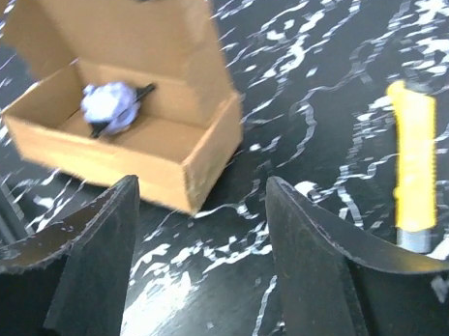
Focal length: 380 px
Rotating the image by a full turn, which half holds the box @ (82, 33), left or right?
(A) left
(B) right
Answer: (A) left
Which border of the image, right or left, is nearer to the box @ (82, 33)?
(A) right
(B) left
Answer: (B) left
